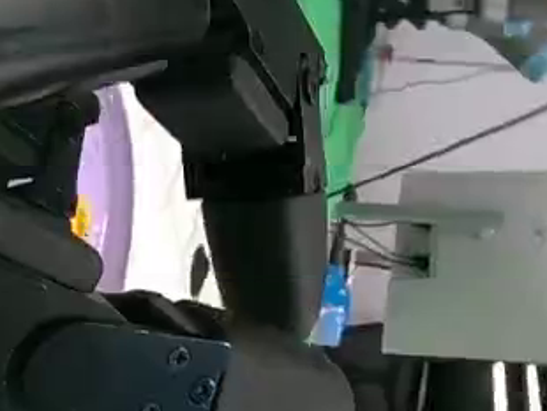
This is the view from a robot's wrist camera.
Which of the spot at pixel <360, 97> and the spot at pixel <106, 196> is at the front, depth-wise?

The spot at pixel <106, 196>.

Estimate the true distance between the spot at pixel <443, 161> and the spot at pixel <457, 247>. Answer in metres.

0.71 m.

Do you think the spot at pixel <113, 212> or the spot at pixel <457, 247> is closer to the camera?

The spot at pixel <113, 212>.

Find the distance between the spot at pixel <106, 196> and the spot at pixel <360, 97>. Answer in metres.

0.94 m.

